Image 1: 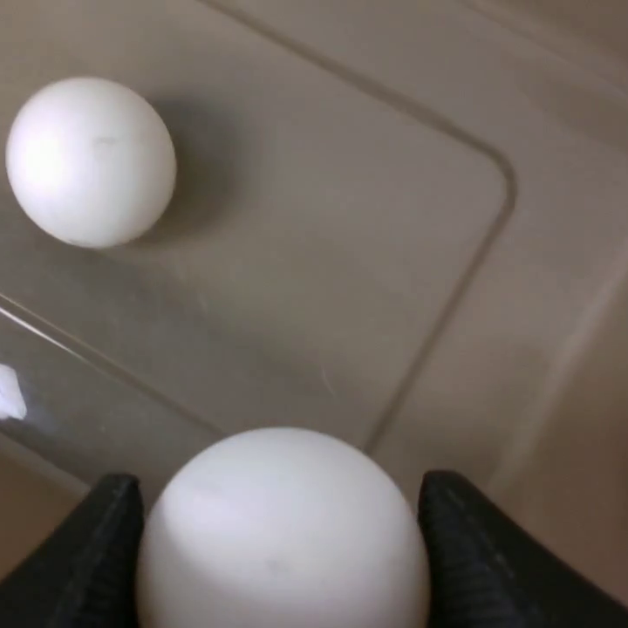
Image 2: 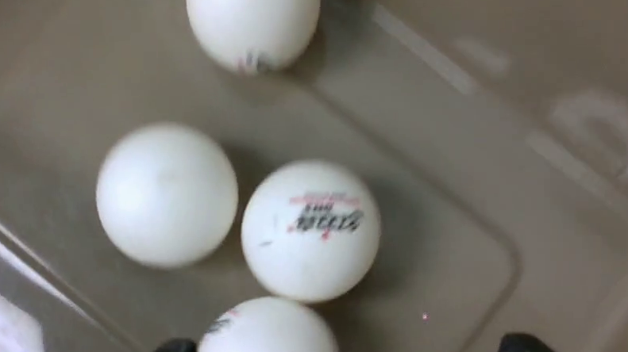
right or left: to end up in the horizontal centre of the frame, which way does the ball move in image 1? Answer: right
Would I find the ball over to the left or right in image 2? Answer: left
